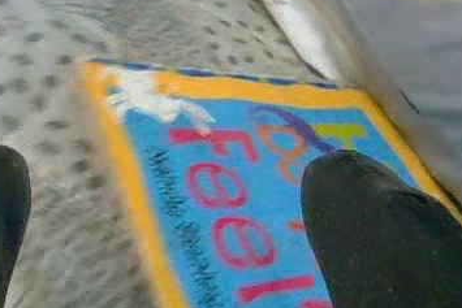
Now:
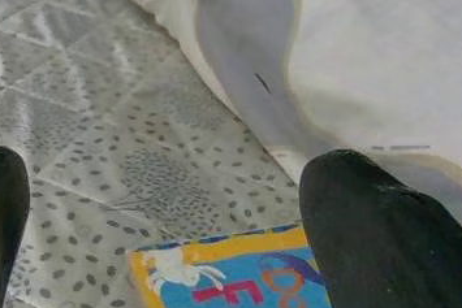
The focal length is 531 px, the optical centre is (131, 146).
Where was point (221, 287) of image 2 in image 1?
[206, 132]
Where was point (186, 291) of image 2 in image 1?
[160, 126]
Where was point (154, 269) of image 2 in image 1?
[116, 89]
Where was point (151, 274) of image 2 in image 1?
[112, 95]
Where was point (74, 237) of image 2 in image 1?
[0, 27]
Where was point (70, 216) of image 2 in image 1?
out of view
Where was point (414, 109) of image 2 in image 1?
out of view
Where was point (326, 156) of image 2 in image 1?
on the gripper
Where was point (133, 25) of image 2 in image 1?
out of view
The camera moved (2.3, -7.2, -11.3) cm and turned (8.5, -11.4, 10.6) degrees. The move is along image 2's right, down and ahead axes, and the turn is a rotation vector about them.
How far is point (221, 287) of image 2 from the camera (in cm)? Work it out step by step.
In image 1: (206, 132)
Lens distortion: small
With the camera's turn undone = (206, 132) rotated by (-8.5, 11.4, -10.6) degrees = (322, 188)
Disparity in x = 322 - 221 = 101 px
Pixels from centre = 322 - 131 = 191 px
Depth = (focal length * move right - pixels from centre * move ahead) / disparity = (531 * 2.3 - 191 * (-11.3)) / 101 = (1221.3 - (-2158.3)) / 101 = 3379.6 / 101 = 33.5 cm
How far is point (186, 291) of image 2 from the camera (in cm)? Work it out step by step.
In image 1: (160, 126)
Lens distortion: small
With the camera's turn undone = (160, 126) rotated by (-8.5, 11.4, -10.6) degrees = (272, 190)
Disparity in y = 190 - 291 = -101 px
Pixels from centre = 190 - 146 = 44 px
Depth = (focal length * move down - pixels from centre * move ahead) / disparity = (531 * (-7.2) - 44 * (-11.3)) / (-101) = (-3823.2 - (-497.2)) / (-101) = -3326 / (-101) = 32.9 cm
